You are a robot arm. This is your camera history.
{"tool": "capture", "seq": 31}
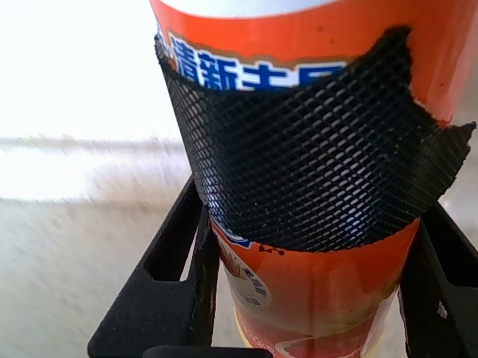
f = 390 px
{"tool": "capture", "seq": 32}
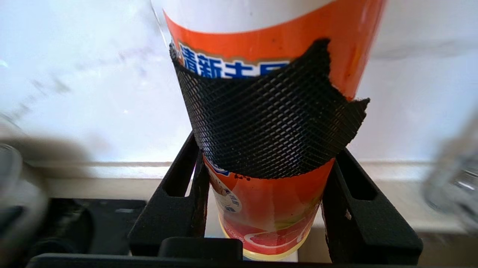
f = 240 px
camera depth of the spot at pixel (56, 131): 473 mm.
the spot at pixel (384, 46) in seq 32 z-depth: 291 mm.
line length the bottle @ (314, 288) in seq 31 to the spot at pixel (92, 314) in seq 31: 154 mm.
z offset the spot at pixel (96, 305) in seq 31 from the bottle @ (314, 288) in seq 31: 118 mm.
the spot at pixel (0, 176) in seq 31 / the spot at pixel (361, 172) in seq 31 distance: 261 mm.
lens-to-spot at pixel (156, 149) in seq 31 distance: 227 mm.
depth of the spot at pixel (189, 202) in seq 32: 84 mm.
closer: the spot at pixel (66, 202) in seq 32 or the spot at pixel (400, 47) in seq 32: The spot at pixel (400, 47) in seq 32.
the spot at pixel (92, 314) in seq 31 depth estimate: 203 mm.
